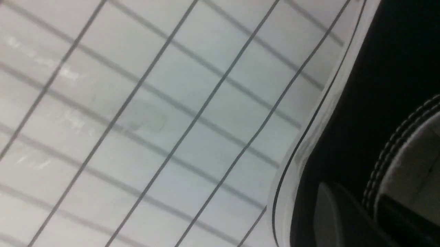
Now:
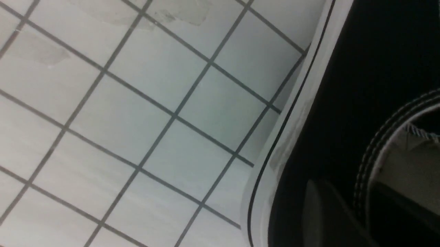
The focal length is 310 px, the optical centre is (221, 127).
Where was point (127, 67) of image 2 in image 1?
[100, 164]
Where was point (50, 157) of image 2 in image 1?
[39, 236]
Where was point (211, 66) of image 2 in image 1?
[169, 159]
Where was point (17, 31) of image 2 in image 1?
[12, 142]
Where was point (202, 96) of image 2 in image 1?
[162, 182]
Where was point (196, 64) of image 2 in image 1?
[157, 158]
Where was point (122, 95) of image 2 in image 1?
[96, 185]
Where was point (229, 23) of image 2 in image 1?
[184, 126]
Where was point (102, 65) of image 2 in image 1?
[81, 163]
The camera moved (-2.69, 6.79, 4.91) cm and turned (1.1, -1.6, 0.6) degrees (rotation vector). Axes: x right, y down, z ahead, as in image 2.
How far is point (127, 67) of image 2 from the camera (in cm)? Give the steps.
Same point in image 1: (100, 164)
Lens distortion: small
Without the rotation = (100, 164) rotated by (-1.1, 1.6, -0.6) degrees = (110, 171)
Shift in y = 171 - 67 = 104 px
Pixels from centre = 171 - 127 = 44 px
Depth = (focal length * move down - pixels from centre * move ahead) / shift = (310 * 6.79 - 44 * 4.91) / 104 = (2104.9 - 216.04) / 104 = 1888.86 / 104 = 18.2 cm
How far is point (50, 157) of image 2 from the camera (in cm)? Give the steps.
Same point in image 1: (39, 236)
Lens distortion: small
Without the rotation = (39, 236) rotated by (-1.1, 1.6, -0.6) degrees = (50, 243)
Shift in y = 243 - 157 = 86 px
Pixels from centre = 243 - 127 = 116 px
Depth = (focal length * move down - pixels from centre * move ahead) / shift = (310 * 6.79 - 116 * 4.91) / 86 = (2104.9 - 569.56) / 86 = 1535.34 / 86 = 17.9 cm
